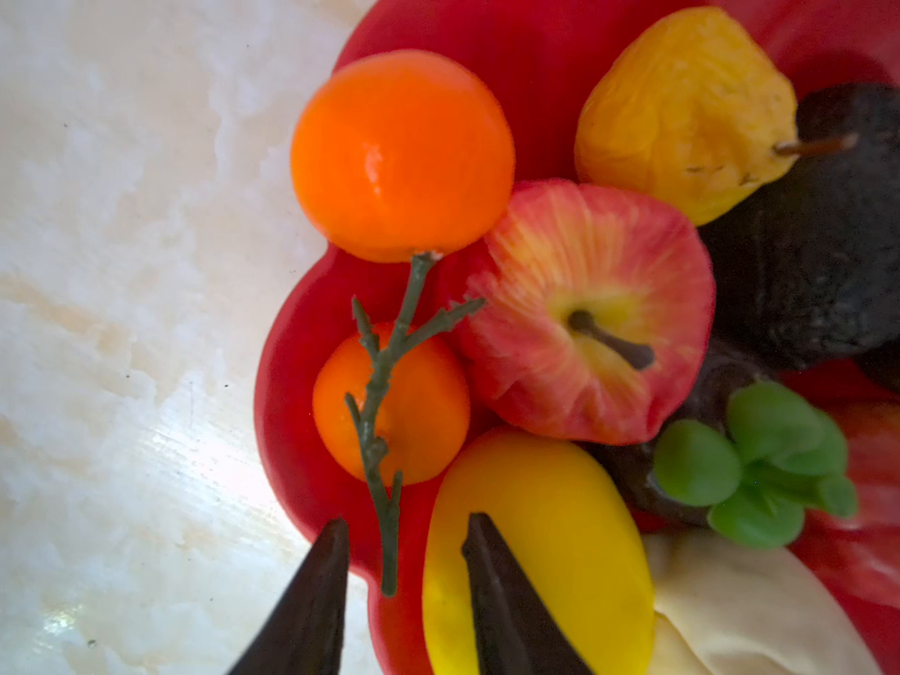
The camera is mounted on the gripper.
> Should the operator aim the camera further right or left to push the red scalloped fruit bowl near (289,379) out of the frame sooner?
right
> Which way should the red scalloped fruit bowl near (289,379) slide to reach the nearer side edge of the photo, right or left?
left
